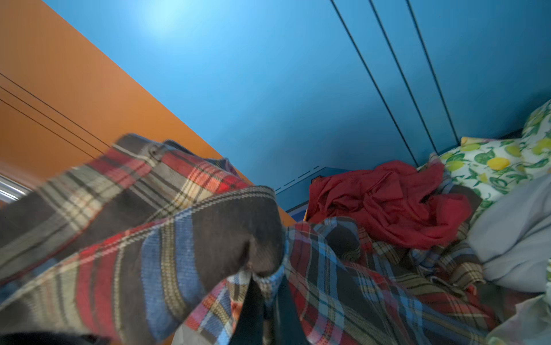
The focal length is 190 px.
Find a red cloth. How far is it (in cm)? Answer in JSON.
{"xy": [377, 197], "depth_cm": 32.2}
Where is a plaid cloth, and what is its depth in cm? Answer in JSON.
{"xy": [148, 239], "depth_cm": 8.0}
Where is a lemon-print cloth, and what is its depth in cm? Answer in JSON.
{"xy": [488, 166], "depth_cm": 29.0}
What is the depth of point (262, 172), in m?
0.47
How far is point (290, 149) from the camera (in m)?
0.42
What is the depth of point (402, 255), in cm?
28.3
